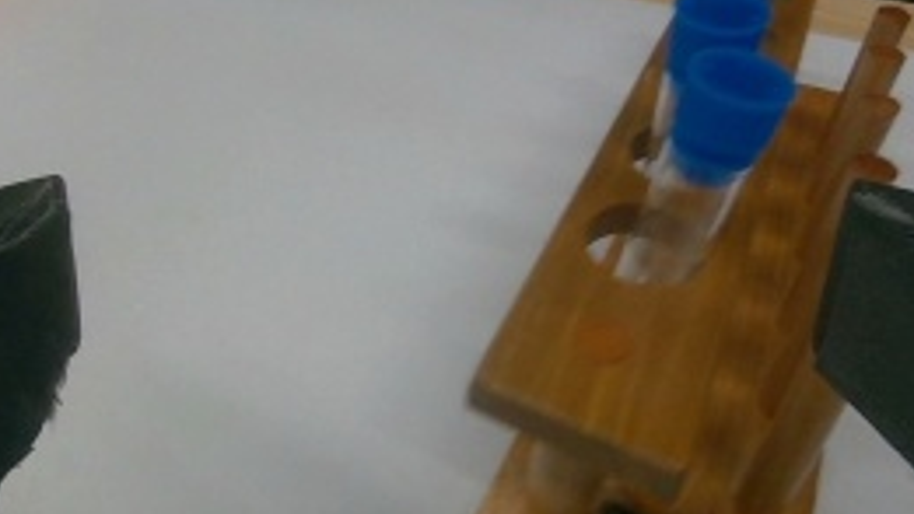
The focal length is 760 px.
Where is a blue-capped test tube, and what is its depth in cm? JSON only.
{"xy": [737, 85], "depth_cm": 12.3}
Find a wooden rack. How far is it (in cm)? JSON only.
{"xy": [670, 403], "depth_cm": 11.9}
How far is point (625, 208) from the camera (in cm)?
15.5
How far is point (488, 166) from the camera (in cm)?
30.0
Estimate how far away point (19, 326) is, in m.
0.075
